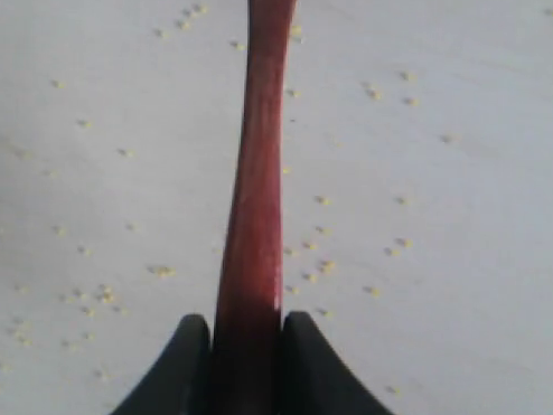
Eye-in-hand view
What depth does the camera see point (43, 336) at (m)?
roughly 0.156 meters
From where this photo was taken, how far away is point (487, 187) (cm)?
roughly 15.5 centimeters
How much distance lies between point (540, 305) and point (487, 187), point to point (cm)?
roughly 3.7 centimeters
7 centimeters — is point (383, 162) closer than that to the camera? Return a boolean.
false
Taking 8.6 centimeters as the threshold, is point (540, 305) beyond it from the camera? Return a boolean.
true
